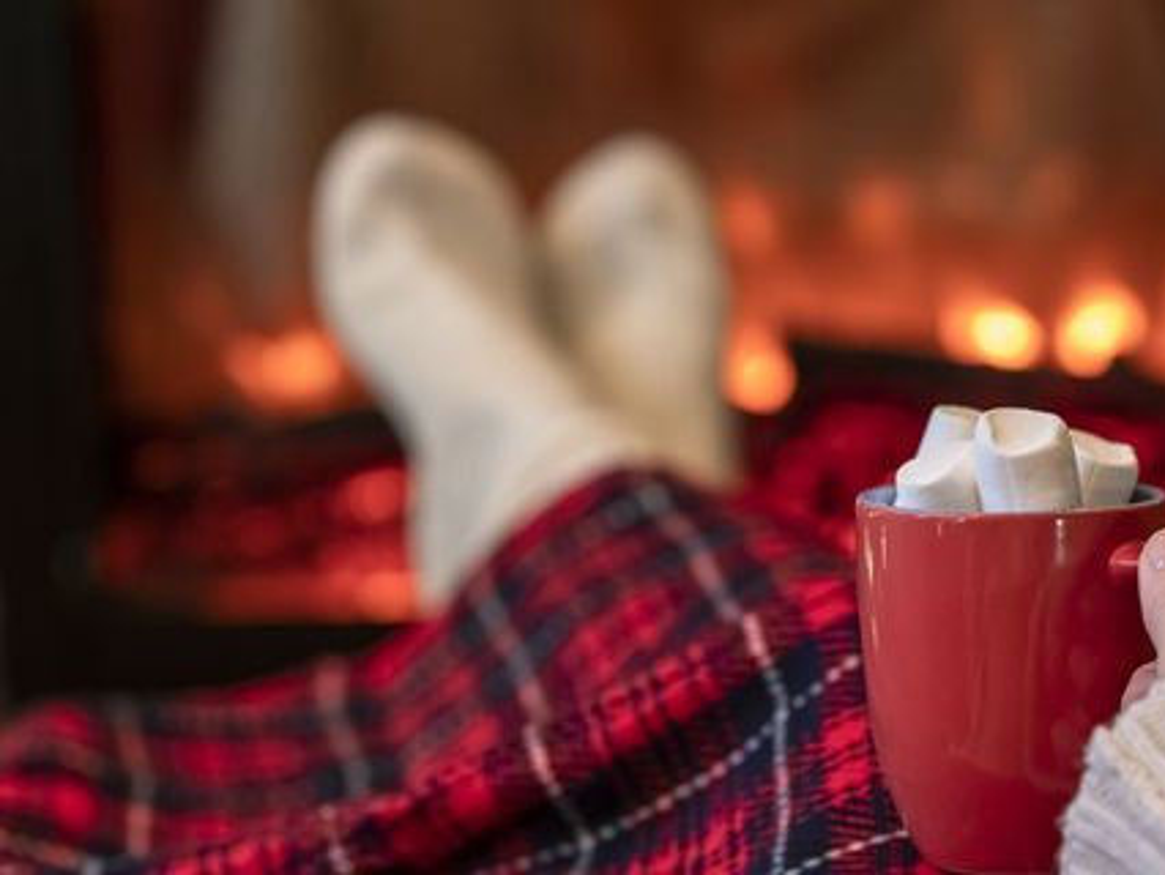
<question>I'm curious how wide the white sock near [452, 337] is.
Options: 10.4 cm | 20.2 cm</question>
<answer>10.4 cm</answer>
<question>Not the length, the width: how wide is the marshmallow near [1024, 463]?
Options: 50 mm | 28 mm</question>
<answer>28 mm</answer>
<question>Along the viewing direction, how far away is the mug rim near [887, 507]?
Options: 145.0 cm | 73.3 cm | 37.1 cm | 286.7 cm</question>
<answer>73.3 cm</answer>
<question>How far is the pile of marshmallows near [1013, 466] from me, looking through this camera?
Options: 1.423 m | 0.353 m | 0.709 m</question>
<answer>0.709 m</answer>
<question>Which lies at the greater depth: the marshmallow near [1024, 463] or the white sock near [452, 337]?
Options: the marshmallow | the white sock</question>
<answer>the white sock</answer>
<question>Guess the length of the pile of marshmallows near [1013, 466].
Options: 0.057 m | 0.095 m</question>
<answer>0.057 m</answer>
